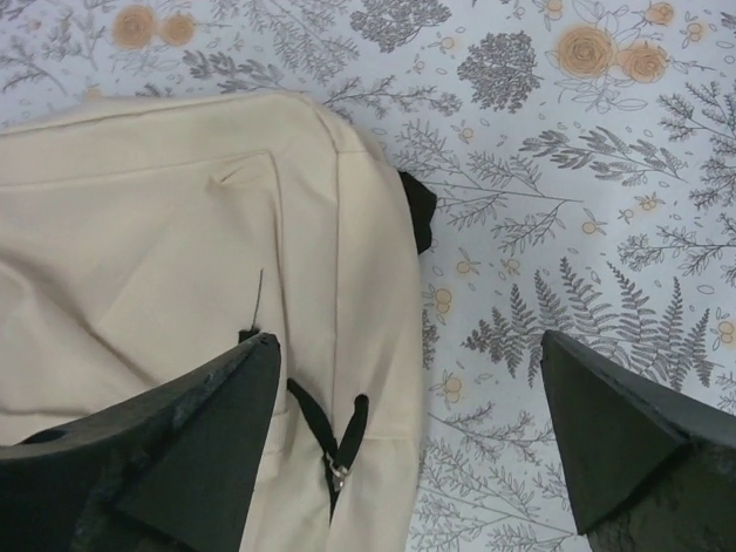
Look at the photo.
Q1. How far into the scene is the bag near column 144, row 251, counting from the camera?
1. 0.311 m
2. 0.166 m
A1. 1

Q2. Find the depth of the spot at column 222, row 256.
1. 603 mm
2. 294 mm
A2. 2

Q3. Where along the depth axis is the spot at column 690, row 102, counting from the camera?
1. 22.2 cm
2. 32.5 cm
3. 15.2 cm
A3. 2

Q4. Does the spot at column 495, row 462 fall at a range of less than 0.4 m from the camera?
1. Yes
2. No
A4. 1

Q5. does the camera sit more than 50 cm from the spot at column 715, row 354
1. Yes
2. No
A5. 2

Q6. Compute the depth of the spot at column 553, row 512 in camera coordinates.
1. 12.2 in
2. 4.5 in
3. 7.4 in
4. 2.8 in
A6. 1

